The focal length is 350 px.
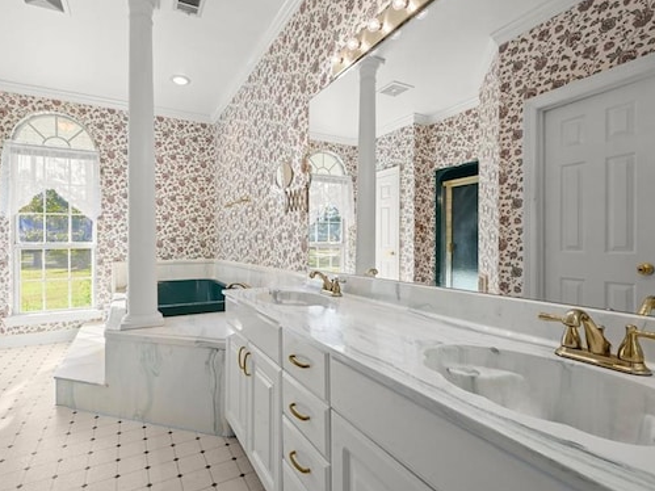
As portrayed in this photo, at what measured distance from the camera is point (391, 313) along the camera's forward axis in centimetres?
141

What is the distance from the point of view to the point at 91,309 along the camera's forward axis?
3903 mm

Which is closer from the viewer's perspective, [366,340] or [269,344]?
[366,340]

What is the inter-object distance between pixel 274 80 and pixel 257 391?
232 cm

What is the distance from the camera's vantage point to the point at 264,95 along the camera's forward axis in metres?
3.00

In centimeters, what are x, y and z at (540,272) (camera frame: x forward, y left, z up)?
(104, -59, -8)

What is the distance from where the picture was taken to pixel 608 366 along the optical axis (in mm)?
779

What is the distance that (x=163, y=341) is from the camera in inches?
83.0

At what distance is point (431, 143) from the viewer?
1.41 meters

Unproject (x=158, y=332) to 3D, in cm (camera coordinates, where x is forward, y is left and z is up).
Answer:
(219, 109, -56)

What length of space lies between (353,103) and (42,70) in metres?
3.38

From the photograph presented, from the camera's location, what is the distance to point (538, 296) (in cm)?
105

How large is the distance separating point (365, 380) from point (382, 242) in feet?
2.91

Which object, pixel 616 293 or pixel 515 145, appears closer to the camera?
pixel 616 293

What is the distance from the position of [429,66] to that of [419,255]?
0.74 metres

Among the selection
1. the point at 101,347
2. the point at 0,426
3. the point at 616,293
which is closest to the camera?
the point at 616,293

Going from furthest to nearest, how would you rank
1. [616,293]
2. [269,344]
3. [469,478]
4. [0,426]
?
[0,426]
[269,344]
[616,293]
[469,478]

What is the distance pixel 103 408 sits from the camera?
223 cm

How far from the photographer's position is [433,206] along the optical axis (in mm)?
1408

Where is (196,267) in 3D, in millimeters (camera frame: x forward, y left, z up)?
(4462, 1714, -281)

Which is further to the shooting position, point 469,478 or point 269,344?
point 269,344

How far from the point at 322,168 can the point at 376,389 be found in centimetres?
149

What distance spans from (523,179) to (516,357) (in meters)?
0.50
